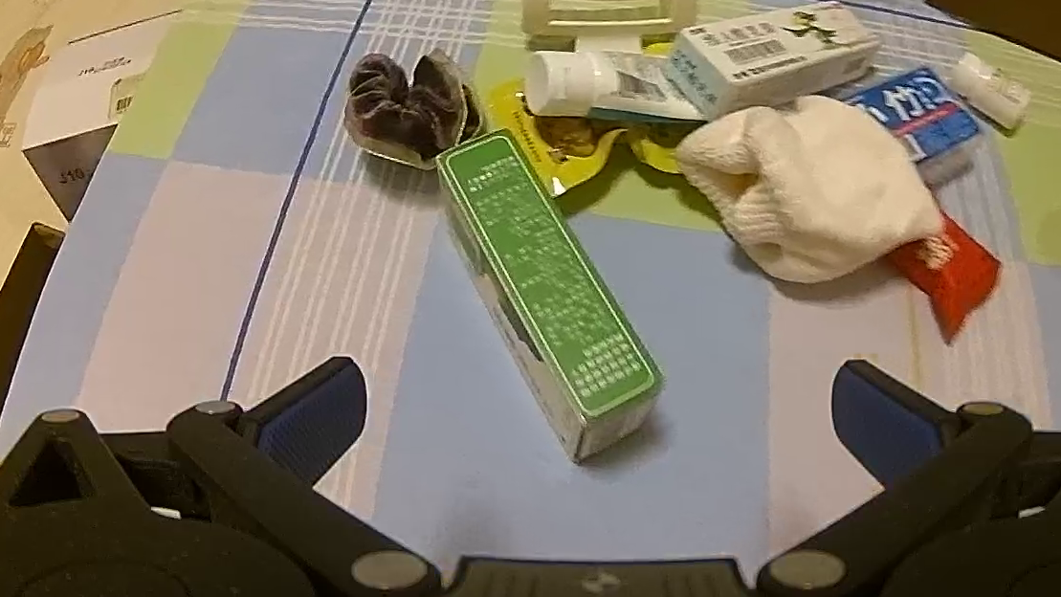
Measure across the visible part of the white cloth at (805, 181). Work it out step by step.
Physical span ≈ 7.5 cm
Edge pixels: (773, 108), (847, 273)
Span in the image = √((847 − 773)² + (273 − 108)²) = 181 px
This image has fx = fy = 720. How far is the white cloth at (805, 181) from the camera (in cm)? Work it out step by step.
Distance = focal length × physical span ÷ span in the image = 720 × 7.5 ÷ 181 = 29.8 cm
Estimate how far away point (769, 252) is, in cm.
29.6
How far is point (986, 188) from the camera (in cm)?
34.8
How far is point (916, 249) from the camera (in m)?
0.303
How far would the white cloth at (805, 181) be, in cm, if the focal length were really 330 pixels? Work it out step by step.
Distance = focal length × physical span ÷ span in the image = 330 × 7.5 ÷ 181 = 13.7 cm
